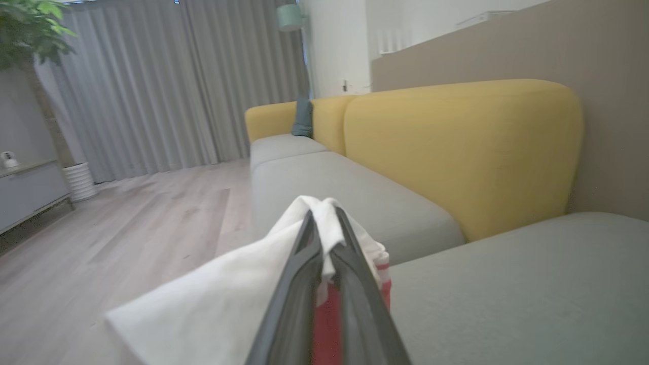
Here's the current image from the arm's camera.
(1) I need to know: is pixel (367,44) over 70 centimetres from the camera?
Solution: Yep
(2) Of pixel (205,27) and pixel (574,346), which sits deeper in the scene?
Solution: Pixel (205,27)
(3) Distance, pixel (367,44) to pixel (322,128)? Say it as you would aloud.
Solution: Sixty-nine centimetres
